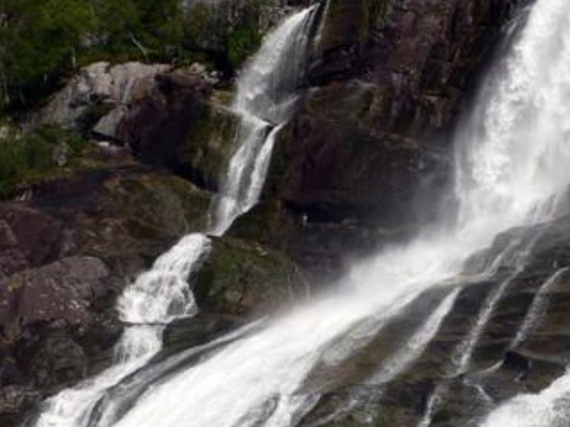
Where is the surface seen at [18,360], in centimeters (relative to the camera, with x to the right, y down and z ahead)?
(-996, 554, 4383)

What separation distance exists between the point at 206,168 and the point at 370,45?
12.0 meters

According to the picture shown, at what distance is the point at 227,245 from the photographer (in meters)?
52.3

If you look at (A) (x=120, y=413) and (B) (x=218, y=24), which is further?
(B) (x=218, y=24)

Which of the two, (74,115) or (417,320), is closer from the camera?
(417,320)

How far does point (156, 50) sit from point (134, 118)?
10.0 m

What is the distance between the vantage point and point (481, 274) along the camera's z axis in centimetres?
4392

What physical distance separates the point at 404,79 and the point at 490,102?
18.7 ft

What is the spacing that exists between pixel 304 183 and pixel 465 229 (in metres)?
8.82

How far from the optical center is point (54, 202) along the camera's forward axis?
59.9m

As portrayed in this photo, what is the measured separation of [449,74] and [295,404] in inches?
1214

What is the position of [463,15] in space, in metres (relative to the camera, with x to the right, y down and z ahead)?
(10.06, -11.15, 63.97)

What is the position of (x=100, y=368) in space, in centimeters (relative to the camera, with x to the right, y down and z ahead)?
(-692, 590, 4373)

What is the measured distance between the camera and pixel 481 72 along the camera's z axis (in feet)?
199

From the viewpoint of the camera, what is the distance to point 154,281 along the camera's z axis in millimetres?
50731

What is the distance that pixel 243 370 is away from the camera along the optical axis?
132ft

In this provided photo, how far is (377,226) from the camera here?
55396 millimetres

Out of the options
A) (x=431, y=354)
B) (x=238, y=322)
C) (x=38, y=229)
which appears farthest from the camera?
(x=38, y=229)

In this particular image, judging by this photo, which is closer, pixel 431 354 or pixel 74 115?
pixel 431 354

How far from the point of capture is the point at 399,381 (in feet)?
113

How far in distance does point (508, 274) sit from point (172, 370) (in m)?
12.9

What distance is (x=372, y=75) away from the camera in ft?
210

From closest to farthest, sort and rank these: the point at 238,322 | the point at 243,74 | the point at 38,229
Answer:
1. the point at 238,322
2. the point at 38,229
3. the point at 243,74
